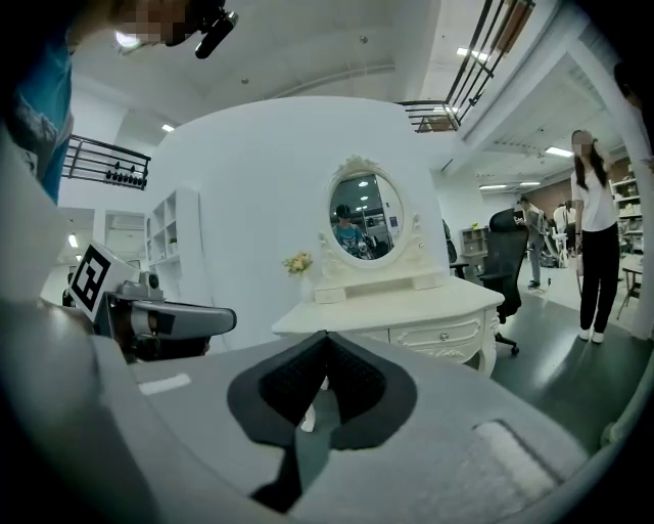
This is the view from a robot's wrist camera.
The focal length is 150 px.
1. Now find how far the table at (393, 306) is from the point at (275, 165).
1186 mm
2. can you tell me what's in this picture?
a fisheye view from a gripper in a bright white room, with an ornate white vanity and oval mirror in front of a curved wall, an office chair, and some people around.
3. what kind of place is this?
a bright indoor workspace or lab
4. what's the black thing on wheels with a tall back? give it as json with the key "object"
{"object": "office chair"}
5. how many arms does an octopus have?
an octopus has eight arms.
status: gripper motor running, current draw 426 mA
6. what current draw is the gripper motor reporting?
426 mA
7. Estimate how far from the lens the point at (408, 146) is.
790 mm
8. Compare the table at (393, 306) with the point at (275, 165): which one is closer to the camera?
the table at (393, 306)
